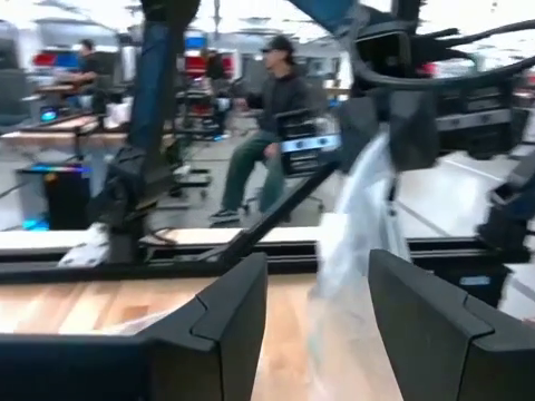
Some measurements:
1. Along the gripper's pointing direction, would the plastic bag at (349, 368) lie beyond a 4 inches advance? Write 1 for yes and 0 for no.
1
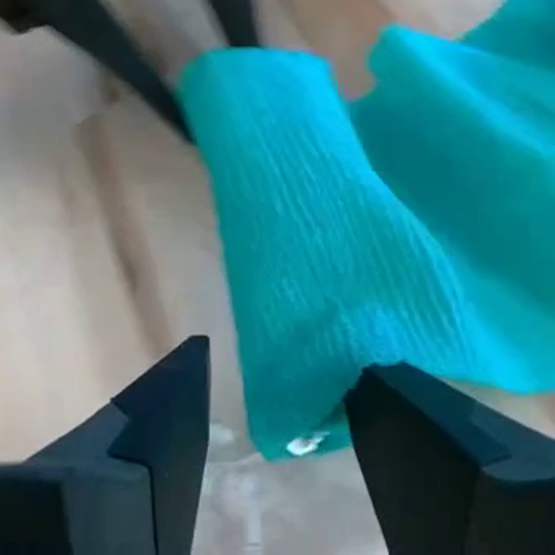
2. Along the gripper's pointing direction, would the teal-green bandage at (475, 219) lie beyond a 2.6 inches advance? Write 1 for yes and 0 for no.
0
